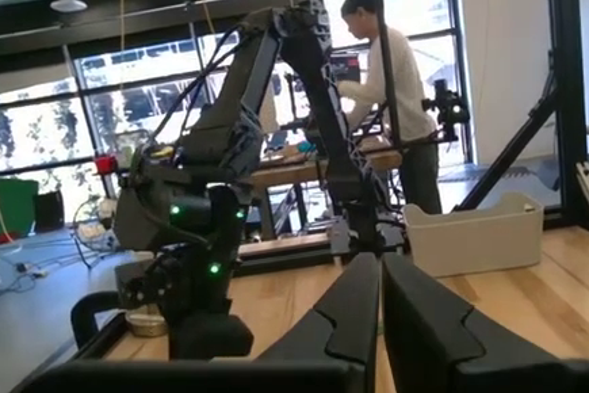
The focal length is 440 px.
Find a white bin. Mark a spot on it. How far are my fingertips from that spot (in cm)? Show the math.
Where the fingertips would meet: pixel (380, 276), depth ~ 11.0 cm
White bin: pixel (474, 241), depth ~ 61.8 cm
Ahead = object depth - fingertip depth = 61.8 - 11.0 = 50.8 cm
Right of the fingertips ~ 17.9 cm
Down from the fingertips ~ 4.0 cm
Total distance = sqrt(ahead**2 + right**2 + down**2) = sqrt(50.8**2 + 17.9**2 + 4.0**2) = 54.0 cm
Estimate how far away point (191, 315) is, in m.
0.422
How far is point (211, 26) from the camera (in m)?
4.185
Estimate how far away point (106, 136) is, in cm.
428.8
